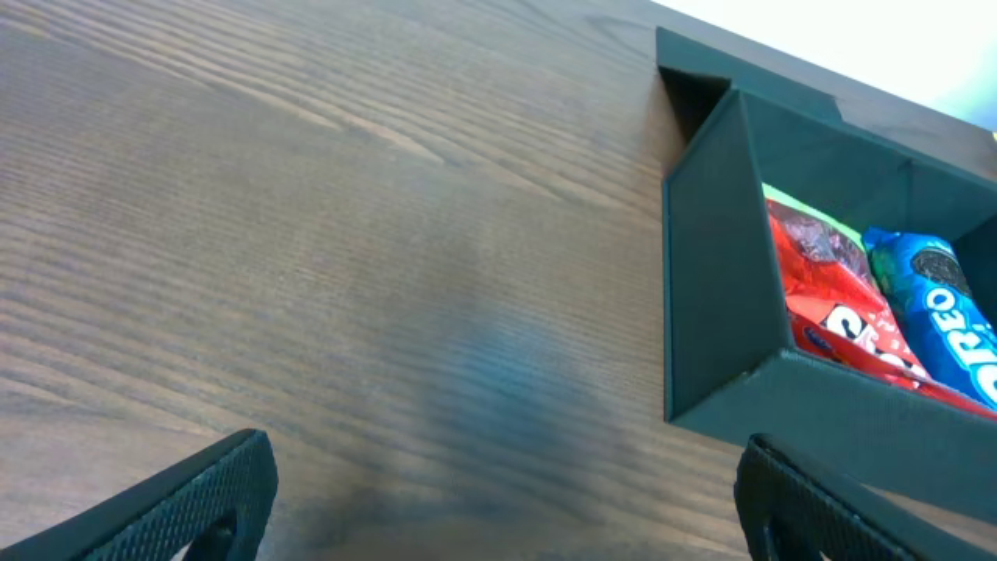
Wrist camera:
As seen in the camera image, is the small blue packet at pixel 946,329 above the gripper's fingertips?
Yes.
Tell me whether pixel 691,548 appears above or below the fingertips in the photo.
In the photo, pixel 691,548 is below the fingertips.
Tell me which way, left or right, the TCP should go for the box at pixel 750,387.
Hmm, right.
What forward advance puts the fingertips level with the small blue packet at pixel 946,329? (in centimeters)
16.6cm or so.
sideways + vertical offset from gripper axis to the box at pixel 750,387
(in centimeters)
Move the gripper 9.9cm right and 5.4cm down.
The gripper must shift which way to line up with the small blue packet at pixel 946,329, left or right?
Right, that's it.
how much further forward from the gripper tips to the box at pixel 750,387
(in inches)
Estimated 3.6in.
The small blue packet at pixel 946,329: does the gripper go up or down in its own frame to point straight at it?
You'd move down.
